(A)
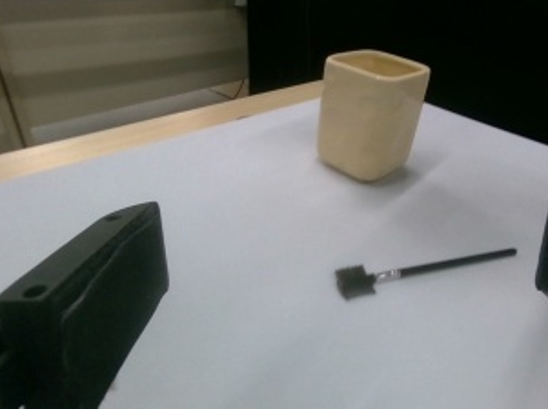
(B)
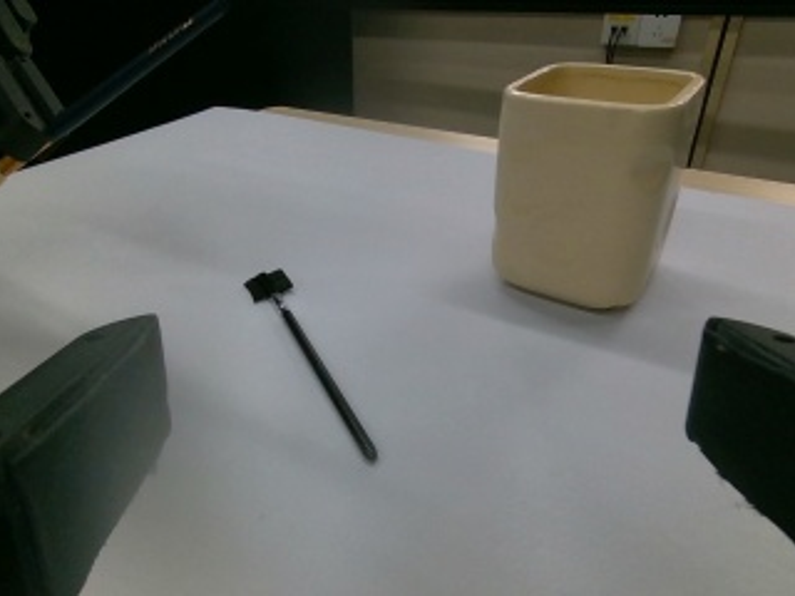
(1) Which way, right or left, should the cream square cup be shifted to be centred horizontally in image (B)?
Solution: left
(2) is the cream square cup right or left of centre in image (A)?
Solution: right
